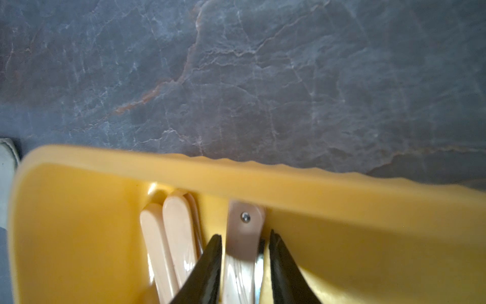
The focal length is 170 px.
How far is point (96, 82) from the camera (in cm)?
14.7
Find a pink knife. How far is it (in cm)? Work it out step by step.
Pixel: (242, 252)
Edges: (225, 251), (257, 255)
Span in pixels = √((257 − 225)² + (255 − 251)²) = 32 px
True span ≈ 1.7 cm
Distance = focal length × true span / span in pixels = 170 × 1.7 / 32 = 9.0 cm
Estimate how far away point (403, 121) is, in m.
0.072
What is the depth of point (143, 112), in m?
0.129
